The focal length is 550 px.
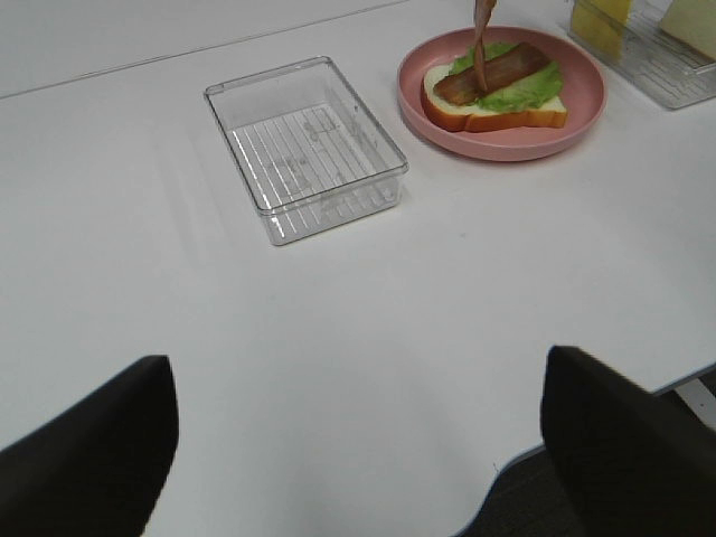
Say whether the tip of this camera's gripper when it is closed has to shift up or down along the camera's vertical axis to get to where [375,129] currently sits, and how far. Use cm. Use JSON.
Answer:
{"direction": "up", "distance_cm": 13.6}

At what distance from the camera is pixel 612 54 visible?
0.618 meters

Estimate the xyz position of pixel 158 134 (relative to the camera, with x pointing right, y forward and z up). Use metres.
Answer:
(-0.203, 0.571, 0.112)

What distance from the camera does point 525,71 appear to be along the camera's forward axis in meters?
0.567

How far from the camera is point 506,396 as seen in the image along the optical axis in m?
0.374

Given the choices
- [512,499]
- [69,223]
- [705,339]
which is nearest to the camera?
[705,339]

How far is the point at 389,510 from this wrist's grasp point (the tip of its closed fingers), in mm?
244

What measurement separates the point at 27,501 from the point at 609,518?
89 mm

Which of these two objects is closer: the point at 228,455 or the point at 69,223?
the point at 228,455

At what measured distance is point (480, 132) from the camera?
1.815 feet

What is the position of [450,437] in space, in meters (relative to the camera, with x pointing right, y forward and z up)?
(0.061, 0.357, -0.125)

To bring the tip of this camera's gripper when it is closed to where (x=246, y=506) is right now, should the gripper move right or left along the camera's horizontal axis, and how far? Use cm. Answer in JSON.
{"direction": "left", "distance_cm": 6.5}

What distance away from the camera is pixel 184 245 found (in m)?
0.472

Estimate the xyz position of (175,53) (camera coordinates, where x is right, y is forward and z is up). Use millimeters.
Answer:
(-219, 674, 231)

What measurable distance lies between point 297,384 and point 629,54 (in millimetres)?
496

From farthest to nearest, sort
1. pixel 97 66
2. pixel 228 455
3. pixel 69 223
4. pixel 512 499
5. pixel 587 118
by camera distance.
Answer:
pixel 512 499 → pixel 97 66 → pixel 587 118 → pixel 69 223 → pixel 228 455

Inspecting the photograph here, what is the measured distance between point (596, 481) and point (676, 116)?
57.3 cm

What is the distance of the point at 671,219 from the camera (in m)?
0.474

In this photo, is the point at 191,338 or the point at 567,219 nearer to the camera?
the point at 191,338

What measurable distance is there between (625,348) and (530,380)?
0.076 m

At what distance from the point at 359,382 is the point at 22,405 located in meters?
0.231

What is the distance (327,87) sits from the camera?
58.0cm

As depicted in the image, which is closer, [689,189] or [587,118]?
[689,189]

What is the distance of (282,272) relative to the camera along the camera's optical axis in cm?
45.0

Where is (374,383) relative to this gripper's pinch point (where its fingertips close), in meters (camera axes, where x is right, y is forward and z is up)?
(0.013, 0.262, -0.065)

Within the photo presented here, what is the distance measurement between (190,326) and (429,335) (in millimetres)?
179

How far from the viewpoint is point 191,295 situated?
17.21 inches
